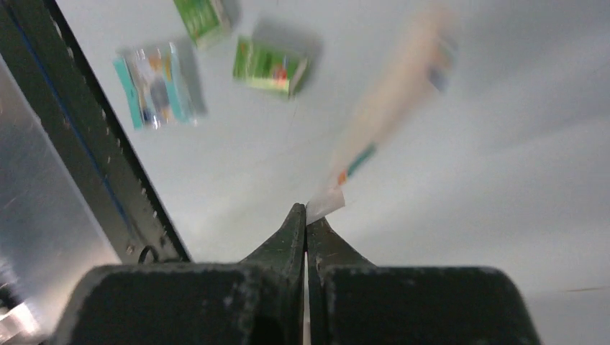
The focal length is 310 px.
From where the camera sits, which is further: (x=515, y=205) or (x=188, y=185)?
(x=188, y=185)

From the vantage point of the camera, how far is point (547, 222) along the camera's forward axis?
236 mm

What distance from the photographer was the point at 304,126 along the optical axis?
0.927ft

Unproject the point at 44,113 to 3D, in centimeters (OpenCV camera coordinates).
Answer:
(-34.7, -7.9, 40.4)

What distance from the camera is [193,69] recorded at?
0.305 meters

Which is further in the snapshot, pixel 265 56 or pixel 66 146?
pixel 66 146

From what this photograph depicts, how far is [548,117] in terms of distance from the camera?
214 millimetres

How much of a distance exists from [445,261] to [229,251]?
238 millimetres

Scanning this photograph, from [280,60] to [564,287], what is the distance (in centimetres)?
29.4

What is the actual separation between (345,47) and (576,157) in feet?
0.609

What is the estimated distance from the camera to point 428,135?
24.7cm

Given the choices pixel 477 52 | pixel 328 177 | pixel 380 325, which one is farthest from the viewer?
pixel 328 177

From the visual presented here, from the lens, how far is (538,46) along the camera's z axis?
20.3 cm

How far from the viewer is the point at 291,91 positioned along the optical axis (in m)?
0.260

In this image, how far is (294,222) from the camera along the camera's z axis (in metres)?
0.115

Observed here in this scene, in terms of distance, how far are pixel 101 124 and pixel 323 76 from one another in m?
0.289

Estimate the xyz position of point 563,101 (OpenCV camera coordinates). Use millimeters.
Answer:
(174, -49, 208)

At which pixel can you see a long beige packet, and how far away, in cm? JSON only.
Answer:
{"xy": [392, 100], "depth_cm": 24.8}
